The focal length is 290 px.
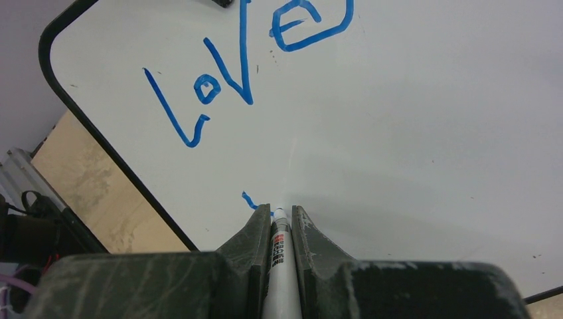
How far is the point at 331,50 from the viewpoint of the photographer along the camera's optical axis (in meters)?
0.147

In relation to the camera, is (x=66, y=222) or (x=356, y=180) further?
(x=66, y=222)

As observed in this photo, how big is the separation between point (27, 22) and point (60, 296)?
28.68 inches

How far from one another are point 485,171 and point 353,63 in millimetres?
99

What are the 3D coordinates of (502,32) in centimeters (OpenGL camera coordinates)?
(10.7, 6.5, -14.2)

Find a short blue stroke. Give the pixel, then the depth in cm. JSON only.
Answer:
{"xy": [249, 201], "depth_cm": 17.8}

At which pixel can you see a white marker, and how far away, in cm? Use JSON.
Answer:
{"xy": [280, 266], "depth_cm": 8.7}

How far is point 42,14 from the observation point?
0.541m

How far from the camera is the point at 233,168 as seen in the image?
171 mm

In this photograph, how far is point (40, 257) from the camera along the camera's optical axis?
1.312 ft

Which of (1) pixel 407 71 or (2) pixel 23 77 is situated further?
(2) pixel 23 77

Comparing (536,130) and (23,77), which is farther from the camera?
(23,77)

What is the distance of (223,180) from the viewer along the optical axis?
17.4 centimetres

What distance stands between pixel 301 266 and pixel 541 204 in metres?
0.173

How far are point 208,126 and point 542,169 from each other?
19.3cm

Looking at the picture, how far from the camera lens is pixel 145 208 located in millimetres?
393

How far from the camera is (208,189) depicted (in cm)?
17.6

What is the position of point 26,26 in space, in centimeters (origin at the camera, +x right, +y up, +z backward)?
(-48.3, 25.3, -52.9)

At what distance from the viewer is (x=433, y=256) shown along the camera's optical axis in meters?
0.185
